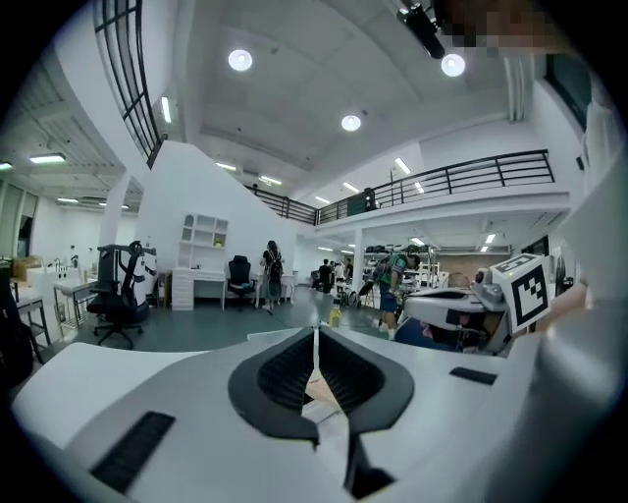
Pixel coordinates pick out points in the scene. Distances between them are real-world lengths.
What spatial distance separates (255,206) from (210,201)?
1.09 metres

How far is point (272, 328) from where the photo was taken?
2243 mm

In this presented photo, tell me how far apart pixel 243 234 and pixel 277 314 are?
200.4 cm

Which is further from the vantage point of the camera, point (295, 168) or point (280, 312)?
point (295, 168)

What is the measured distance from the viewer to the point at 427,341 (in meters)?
0.75

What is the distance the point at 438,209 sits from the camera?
263.2 cm

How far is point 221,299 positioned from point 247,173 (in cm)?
636.3

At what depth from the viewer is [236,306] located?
2.95m

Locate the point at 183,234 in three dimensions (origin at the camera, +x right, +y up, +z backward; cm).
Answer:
(-260.4, 37.4, -239.5)

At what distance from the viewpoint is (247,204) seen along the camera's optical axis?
11.129 feet

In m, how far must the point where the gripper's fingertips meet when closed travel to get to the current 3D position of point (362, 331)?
2.74

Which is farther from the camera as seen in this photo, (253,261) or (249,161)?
(249,161)

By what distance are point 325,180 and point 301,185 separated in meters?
1.79

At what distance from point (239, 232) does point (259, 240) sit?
52.8 centimetres

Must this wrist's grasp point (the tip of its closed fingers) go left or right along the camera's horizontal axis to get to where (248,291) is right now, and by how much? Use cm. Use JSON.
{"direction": "left", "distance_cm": 139.2}

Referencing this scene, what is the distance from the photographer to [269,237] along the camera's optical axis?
3.79m

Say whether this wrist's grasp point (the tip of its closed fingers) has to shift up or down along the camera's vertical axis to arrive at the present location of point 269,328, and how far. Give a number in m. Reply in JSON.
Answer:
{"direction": "down", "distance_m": 1.185}

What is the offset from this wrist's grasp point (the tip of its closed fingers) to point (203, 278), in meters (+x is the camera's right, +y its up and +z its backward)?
(-2.076, -0.430, -2.299)

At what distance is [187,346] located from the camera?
1264 millimetres

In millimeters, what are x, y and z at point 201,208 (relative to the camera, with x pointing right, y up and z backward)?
(-2399, 952, -2682)

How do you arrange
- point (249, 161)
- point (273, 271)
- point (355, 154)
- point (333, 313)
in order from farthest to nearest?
point (249, 161) → point (355, 154) → point (273, 271) → point (333, 313)

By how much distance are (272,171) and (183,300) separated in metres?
6.99

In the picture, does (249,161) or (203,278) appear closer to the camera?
(203,278)

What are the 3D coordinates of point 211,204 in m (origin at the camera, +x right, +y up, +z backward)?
(-2.248, 1.065, -2.819)

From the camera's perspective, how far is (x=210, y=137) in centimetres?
435.3

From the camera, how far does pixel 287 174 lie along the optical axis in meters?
7.17

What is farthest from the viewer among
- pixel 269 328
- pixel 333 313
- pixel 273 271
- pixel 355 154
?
pixel 355 154
